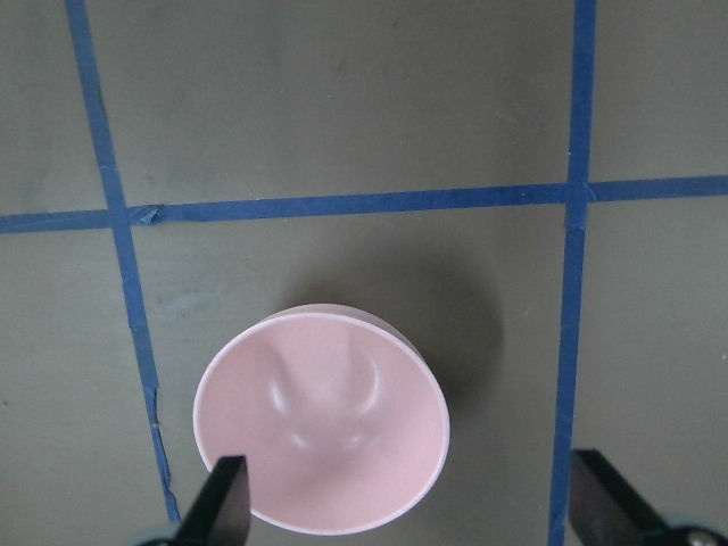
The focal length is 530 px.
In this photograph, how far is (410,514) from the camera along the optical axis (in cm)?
32.5

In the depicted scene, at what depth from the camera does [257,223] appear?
0.27m

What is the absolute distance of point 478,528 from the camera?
0.33m

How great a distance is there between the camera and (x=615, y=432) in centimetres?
29.9

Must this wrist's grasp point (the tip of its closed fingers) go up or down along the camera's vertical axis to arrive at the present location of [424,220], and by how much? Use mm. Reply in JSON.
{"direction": "up", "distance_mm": 86}

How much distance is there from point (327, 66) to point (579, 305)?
0.18m

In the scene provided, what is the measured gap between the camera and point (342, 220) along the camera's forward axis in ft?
0.89

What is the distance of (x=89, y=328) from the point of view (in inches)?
11.68

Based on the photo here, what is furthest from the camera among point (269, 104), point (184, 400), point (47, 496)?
point (47, 496)

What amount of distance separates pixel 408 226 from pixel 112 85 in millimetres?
161

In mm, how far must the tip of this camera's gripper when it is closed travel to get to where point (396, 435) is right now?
124

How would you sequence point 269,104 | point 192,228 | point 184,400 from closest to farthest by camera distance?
point 269,104 < point 192,228 < point 184,400

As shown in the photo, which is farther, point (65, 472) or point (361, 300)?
point (65, 472)

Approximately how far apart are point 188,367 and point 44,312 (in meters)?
0.09

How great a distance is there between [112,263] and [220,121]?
9.9 cm

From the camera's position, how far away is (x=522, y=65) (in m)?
0.24

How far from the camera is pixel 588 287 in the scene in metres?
0.27

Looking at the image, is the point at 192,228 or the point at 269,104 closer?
the point at 269,104

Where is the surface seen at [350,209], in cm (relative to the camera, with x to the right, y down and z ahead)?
(-0.7, -3.3, 26.9)

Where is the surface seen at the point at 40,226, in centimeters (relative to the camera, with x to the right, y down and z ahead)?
(-17.3, -2.6, 28.0)

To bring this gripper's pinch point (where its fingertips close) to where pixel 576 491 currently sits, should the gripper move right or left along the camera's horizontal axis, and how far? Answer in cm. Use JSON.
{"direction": "right", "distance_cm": 4.4}

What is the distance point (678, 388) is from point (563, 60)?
7.32 inches

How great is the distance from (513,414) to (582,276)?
0.09 meters

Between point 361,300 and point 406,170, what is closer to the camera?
point 406,170

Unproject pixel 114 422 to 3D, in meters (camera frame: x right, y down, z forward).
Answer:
(-0.150, 0.088, 0.315)

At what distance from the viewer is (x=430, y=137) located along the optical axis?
256 millimetres

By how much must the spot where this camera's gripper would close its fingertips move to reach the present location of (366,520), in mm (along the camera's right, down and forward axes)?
(-12, 65, 104)
